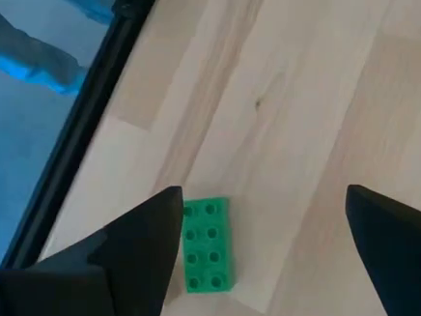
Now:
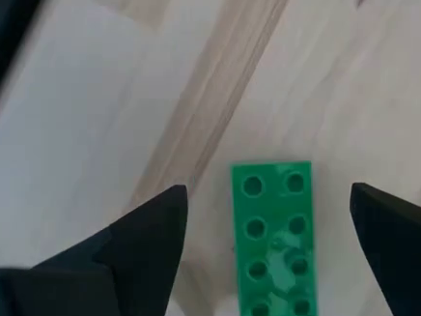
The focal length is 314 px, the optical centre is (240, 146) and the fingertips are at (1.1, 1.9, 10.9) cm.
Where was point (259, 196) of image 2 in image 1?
[190, 217]
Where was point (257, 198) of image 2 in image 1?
[190, 218]
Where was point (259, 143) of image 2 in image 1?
[203, 187]
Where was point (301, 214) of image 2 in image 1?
[214, 226]
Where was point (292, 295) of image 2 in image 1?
[210, 273]
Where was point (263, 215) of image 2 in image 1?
[194, 227]
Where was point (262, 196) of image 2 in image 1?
[192, 217]
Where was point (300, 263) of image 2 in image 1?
[214, 255]
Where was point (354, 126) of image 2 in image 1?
[258, 175]
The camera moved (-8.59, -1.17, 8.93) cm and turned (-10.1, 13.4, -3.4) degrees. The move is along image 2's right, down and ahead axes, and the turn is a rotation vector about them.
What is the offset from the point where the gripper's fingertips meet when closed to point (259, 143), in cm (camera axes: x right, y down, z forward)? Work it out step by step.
Match in image 1: (203, 187)
Lens distortion: small
With the camera's turn undone = (203, 187) rotated by (10.1, -13.4, 3.4) degrees = (125, 127)
Disparity in x = 125 - 259 = -134 px
Pixels from centre = 125 - 240 = -115 px
Depth = (focal length * move right - pixels from centre * move ahead) / disparity = (314 * (-8.59) - (-115) * 8.93) / (-134) = (-2697.26 - (-1026.95)) / (-134) = -1670.31 / (-134) = 12.5 cm
Right of the camera = (x - centre x) * depth / focal length = (259 - 240) * 12.5 / 314 = 0.8 cm
Down from the camera = (y - centre y) * depth / focal length = (143 - 146) * 12.5 / 314 = -0.1 cm
Offset = (right, down, depth) - fingertips = (0.8, -0.1, 12.5) - (1.1, 1.9, 10.9) = (-0.3, -2.0, 1.6) cm
Would the fingertips close on that exact spot? no
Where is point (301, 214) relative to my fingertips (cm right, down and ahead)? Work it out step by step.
Match in image 1: (214, 226)
Lens distortion: small
With the camera's turn undone = (214, 226) rotated by (10.1, -13.4, 3.4) degrees = (136, 167)
Disparity in x = 136 - 301 = -165 px
Pixels from centre = 136 - 240 = -104 px
Depth = (focal length * move right - pixels from centre * move ahead) / disparity = (314 * (-8.59) - (-104) * 8.93) / (-165) = (-2697.26 - (-928.72)) / (-165) = -1768.54 / (-165) = 10.7 cm
Right of the camera = (x - centre x) * depth / focal length = (301 - 240) * 10.7 / 314 = 2.1 cm
Down from the camera = (y - centre y) * depth / focal length = (214 - 146) * 10.7 / 314 = 2.3 cm
Offset = (right, down, depth) - fingertips = (2.1, 2.3, 10.7) - (1.1, 1.9, 10.9) = (1.0, 0.4, -0.2) cm
Would the fingertips close on that exact spot? yes
